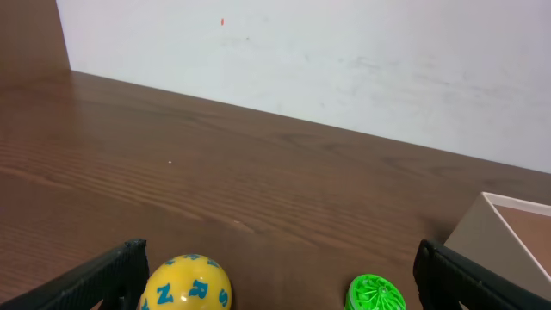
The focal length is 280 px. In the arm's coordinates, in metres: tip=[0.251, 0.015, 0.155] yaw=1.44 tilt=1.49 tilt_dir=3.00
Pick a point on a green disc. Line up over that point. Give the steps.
Green disc: pixel (375, 294)
Where the gripper would land: below the image
Error right in the image ≈ 0.114 m
Error up in the image ≈ 0.084 m
Image right, in the arm's axes = (cos(yaw), sin(yaw)) = (cos(1.44), sin(1.44)) = (0.130, 0.991)
Image up, in the arm's axes = (-sin(yaw), cos(yaw)) = (-0.991, 0.130)
Move = error right × image right + error up × image up = 0.114 × (0.130, 0.991) + 0.084 × (-0.991, 0.130) = (-0.068, 0.124) m
New position = tip + move = (0.251, 0.015) + (-0.068, 0.124) = (0.183, 0.139) m
Distance to move = √((-0.068)² + 0.124²) = 0.141 m
Lined up to begin with (within 0.02 m)? 0.141 ≥ 0.02, so no
